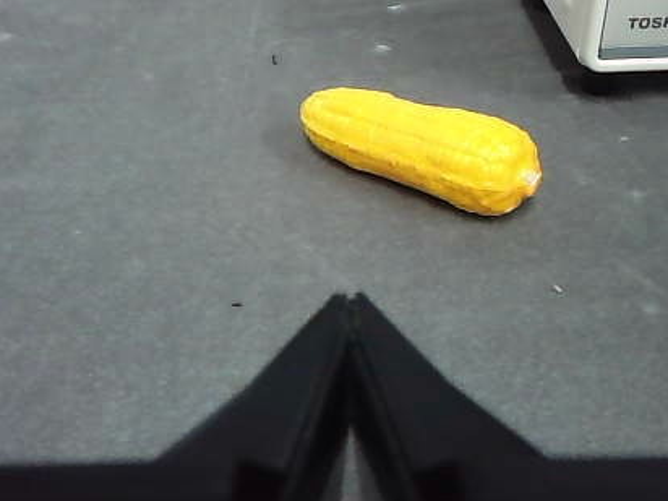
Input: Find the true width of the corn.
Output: roughly 1.6 inches
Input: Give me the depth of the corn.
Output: roughly 13.5 inches
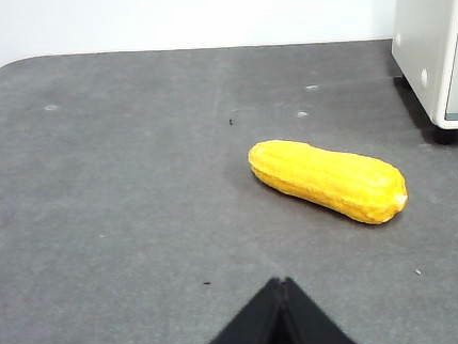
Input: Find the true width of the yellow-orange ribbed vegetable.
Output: roughly 1.6 inches
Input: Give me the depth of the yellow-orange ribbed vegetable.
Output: roughly 13.5 inches
